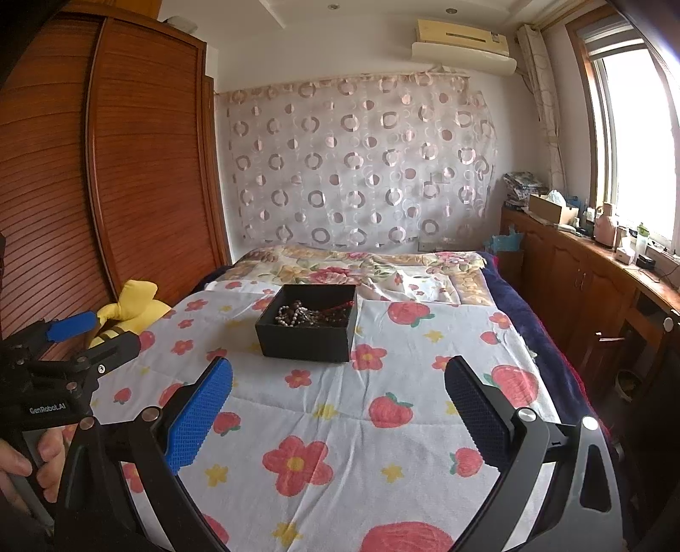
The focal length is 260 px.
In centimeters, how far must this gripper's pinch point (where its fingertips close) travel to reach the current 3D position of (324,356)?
22.0

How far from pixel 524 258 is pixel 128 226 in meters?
2.30

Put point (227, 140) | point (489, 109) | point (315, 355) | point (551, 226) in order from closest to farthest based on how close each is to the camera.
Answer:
point (315, 355) < point (551, 226) < point (489, 109) < point (227, 140)

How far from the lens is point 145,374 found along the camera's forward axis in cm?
31.2

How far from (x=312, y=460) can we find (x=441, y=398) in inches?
6.35

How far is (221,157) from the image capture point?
201.3 centimetres

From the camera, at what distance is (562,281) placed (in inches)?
43.63

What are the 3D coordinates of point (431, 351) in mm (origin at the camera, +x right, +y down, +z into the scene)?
(133, 92, 349)

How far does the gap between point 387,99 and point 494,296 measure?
167.5 cm

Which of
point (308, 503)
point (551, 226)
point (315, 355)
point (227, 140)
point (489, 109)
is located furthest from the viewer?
point (227, 140)

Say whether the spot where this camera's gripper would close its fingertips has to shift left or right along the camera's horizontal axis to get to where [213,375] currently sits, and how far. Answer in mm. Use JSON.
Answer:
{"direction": "left", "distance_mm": 51}

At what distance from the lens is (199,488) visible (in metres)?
0.17

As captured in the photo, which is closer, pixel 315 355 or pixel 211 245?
pixel 315 355

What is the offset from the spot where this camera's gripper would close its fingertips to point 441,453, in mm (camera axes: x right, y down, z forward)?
(100, 128, 76)

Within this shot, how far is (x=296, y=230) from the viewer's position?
7.368 ft

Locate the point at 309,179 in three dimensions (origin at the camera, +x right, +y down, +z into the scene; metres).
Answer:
(-0.243, -0.888, 2.036)

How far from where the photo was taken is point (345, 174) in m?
1.98

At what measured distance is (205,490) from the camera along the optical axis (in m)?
0.17

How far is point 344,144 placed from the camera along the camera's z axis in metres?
1.87

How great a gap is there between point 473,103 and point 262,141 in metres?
1.80

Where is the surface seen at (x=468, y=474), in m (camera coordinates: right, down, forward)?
(0.122, 0.177, 0.177)

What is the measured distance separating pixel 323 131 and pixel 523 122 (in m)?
1.75

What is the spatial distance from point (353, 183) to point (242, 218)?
1058 millimetres

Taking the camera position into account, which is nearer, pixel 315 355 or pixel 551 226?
pixel 315 355

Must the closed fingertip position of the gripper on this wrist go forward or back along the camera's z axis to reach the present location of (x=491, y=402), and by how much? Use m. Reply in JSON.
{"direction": "back", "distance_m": 0.061}

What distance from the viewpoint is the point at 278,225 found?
7.362ft

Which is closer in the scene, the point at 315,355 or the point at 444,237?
the point at 315,355
